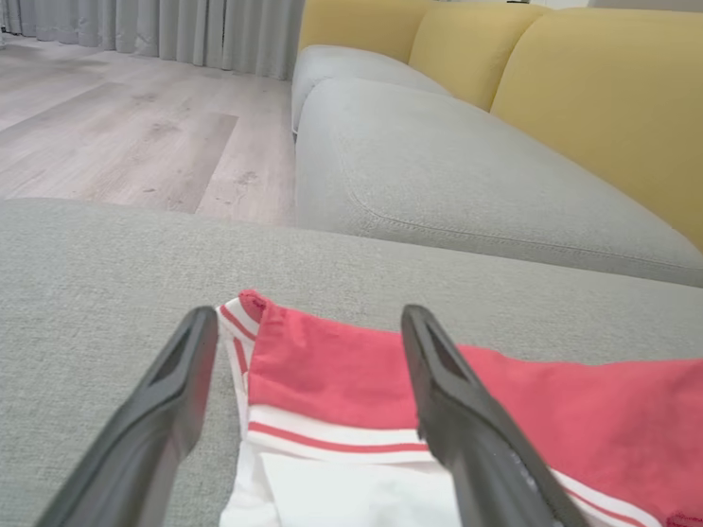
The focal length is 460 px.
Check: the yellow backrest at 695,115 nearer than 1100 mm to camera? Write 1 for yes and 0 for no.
1
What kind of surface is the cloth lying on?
Grey upholstered fabric
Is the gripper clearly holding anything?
No, its jaws are apart and don't appear to be gripping anything.
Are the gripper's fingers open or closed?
The fingers are open, with a wide gap between them.
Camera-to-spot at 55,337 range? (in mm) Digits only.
216
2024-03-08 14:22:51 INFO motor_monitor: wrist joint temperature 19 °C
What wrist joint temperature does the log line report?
The log line reports a wrist joint temperature of 19 °C.
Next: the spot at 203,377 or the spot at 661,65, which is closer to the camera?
spot at 203,377
